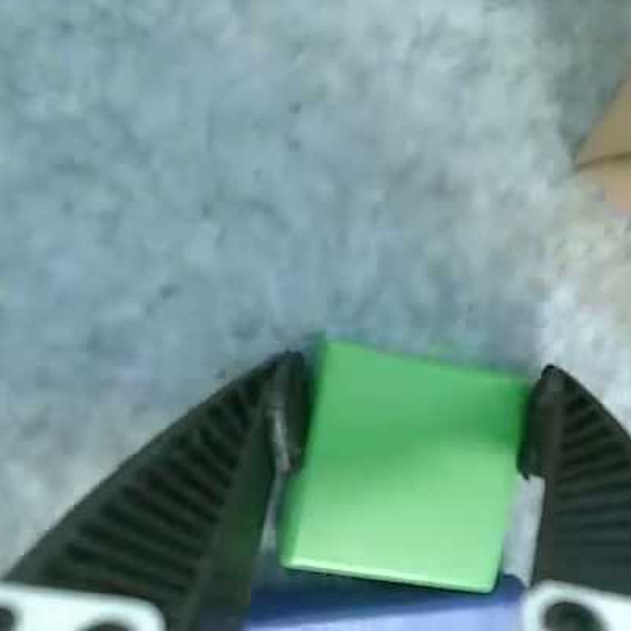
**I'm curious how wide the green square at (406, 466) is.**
about 2.9 centimeters

